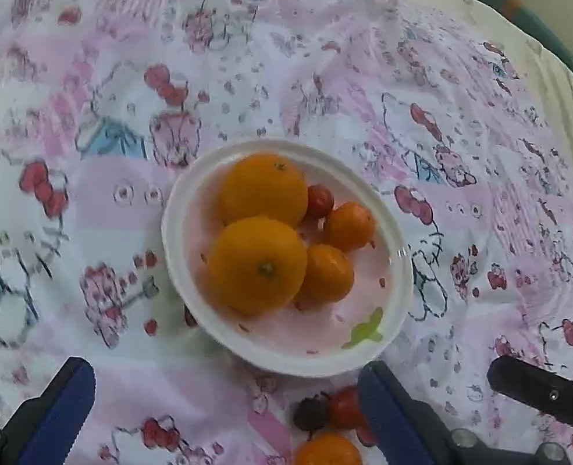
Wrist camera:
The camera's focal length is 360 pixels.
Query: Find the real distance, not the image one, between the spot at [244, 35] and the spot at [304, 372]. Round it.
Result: 0.37 meters
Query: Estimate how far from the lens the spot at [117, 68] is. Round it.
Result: 0.30 meters
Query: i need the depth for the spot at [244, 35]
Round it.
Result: 0.38 meters
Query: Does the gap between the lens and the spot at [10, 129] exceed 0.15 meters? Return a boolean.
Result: true
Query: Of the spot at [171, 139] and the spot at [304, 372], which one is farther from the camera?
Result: the spot at [171, 139]
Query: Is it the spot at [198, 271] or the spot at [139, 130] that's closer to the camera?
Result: the spot at [198, 271]
